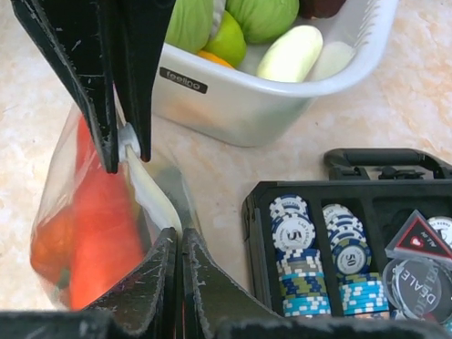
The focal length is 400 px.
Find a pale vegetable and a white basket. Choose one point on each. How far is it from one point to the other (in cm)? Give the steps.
Pale vegetable: at (292, 56), depth: about 43.3 cm
White basket: at (232, 106), depth: about 35.3 cm
Gap in the image plane: about 10.3 cm
Depth gap = 43.3 - 35.3 = 8.0 cm
Straight-line distance = sqrt(gap in the image plane^2 + depth gap^2) = sqrt(10.3^2 + 8.0^2) = 13.0 cm
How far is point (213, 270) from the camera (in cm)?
10.3
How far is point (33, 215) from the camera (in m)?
0.386
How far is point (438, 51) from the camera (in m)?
0.545
